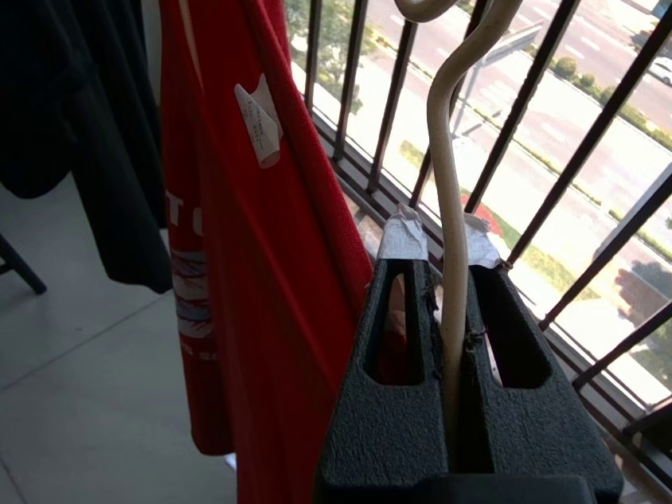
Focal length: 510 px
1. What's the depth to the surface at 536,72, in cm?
81.3 cm
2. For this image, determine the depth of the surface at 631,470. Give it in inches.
37.7 in
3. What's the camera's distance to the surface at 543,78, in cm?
81.8 cm
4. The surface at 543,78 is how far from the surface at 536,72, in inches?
0.7 in
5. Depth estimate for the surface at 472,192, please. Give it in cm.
105.1 cm
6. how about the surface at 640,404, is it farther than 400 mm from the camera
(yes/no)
Yes
